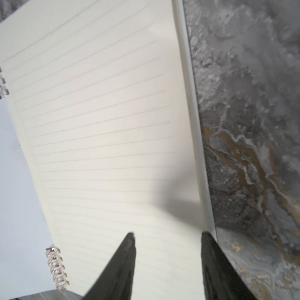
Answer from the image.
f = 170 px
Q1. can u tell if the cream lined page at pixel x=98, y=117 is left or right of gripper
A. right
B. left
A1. B. left

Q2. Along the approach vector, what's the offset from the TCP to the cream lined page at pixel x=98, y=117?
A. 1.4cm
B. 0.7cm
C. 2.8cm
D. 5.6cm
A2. D. 5.6cm

